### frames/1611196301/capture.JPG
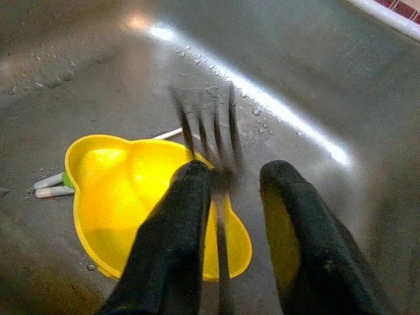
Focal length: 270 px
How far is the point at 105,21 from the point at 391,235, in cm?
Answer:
Around 35.5 centimetres
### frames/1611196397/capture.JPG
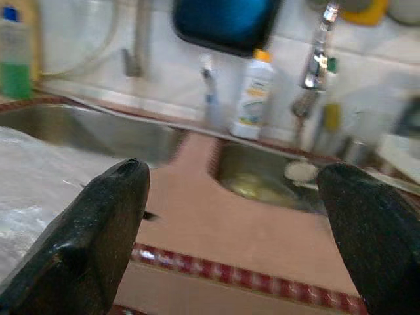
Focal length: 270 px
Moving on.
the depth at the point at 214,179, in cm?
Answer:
Around 43.9 centimetres
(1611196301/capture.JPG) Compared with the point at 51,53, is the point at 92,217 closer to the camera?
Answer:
Yes
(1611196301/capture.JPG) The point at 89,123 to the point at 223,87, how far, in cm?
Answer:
Around 15.4 centimetres
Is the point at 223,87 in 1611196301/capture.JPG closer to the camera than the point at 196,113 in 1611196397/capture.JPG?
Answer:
Yes
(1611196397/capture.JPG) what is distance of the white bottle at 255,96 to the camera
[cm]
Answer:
Around 66.4 centimetres
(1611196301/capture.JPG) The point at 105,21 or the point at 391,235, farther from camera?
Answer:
The point at 105,21
